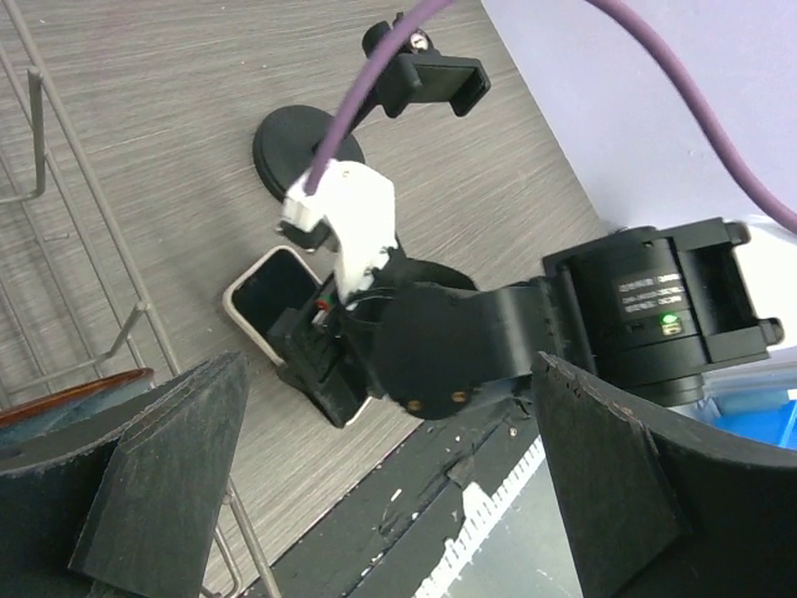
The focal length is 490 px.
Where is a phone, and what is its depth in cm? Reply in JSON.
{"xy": [280, 283], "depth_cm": 40.3}
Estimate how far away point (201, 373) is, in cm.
12.0
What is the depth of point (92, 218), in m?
0.348
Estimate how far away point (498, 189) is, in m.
0.623
